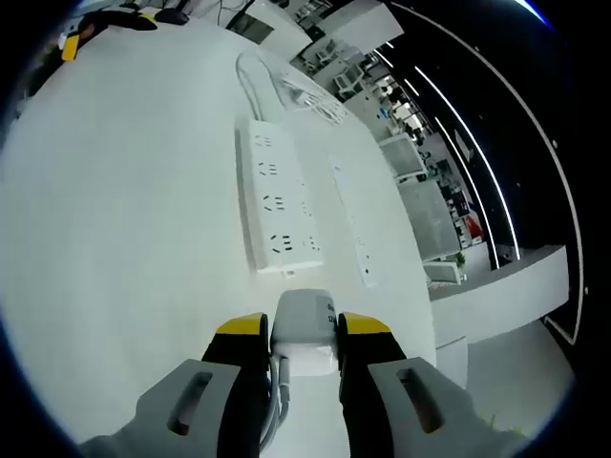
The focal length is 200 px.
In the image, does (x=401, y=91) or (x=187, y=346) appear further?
(x=401, y=91)

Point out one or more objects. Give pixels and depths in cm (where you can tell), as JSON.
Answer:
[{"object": "white desk", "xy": [124, 219]}, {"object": "white power strip", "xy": [278, 204], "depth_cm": 21.6}, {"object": "slim white strip", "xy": [351, 224], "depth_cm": 39.0}, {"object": "white charger", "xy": [304, 324], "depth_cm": 9.7}]

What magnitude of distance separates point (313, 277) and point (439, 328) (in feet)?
8.031

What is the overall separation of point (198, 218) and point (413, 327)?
24.03 inches

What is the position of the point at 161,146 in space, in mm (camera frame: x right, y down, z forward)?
(-152, -88, 165)

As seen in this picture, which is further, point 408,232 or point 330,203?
point 408,232

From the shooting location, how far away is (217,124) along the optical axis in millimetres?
230

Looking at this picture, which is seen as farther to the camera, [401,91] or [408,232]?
[401,91]

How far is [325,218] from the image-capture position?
0.330m

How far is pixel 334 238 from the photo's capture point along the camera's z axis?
330 millimetres

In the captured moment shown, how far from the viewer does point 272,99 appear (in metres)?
0.354

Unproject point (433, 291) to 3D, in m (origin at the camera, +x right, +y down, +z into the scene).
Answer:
(1.774, 0.863, 2.243)

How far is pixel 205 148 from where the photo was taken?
207 mm

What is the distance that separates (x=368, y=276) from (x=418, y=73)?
5.255m

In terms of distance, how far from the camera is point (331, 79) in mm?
2815

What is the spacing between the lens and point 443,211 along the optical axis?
0.869 metres

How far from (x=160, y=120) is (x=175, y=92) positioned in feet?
0.219

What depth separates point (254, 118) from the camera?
0.291 meters
